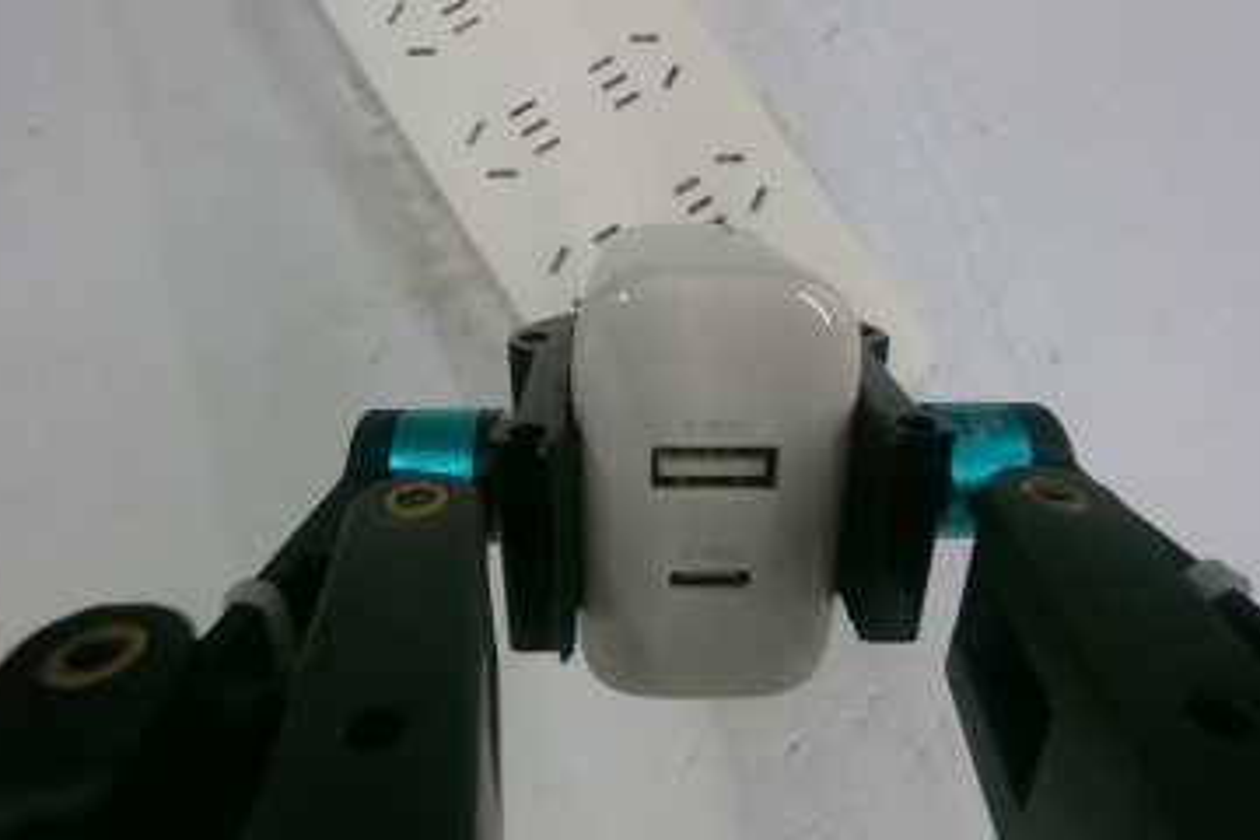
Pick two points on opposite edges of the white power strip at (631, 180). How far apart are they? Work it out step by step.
Actual size ≈ 8.4 cm
Edge pixels: (499, 278), (747, 96)
Size in pixels = √((747 − 499)² + (278 − 96)²) = 308 px
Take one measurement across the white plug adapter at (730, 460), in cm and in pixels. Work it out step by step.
Actual size ≈ 3.2 cm
Edge pixels: (582, 460), (845, 460)
Size in pixels = 845 − 582 = 263 px
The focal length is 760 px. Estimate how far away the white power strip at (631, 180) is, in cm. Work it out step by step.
Depth = focal length × actual size ÷ size in pixels = 760 × 8.4 ÷ 308 = 20.7 cm
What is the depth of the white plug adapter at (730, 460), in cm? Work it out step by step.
Depth = focal length × actual size ÷ size in pixels = 760 × 3.2 ÷ 263 = 9.2 cm
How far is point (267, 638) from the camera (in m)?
0.068
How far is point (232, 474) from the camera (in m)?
0.215
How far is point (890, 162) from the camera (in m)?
0.238
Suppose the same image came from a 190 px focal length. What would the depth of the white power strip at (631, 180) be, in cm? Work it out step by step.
Depth = focal length × actual size ÷ size in pixels = 190 × 8.4 ÷ 308 = 5.2 cm
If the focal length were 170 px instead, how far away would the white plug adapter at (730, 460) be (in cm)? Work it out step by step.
Depth = focal length × actual size ÷ size in pixels = 170 × 3.2 ÷ 263 = 2.1 cm
